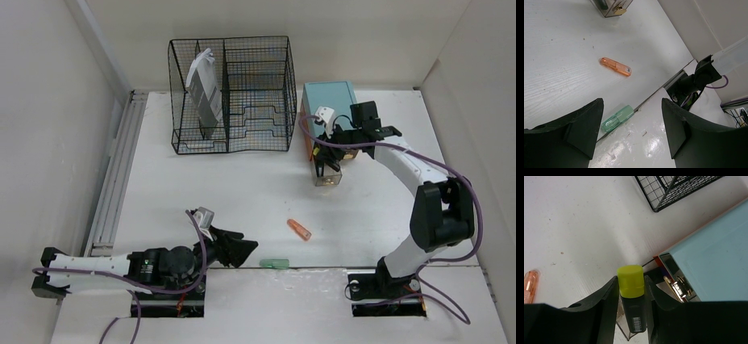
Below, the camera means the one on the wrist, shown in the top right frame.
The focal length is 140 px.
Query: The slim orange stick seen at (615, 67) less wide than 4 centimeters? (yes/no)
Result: Yes
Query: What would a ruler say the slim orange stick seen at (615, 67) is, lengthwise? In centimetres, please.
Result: 8.6
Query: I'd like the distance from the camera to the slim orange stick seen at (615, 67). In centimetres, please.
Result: 33.9
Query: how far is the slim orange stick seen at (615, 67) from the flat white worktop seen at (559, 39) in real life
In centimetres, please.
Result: 13.3
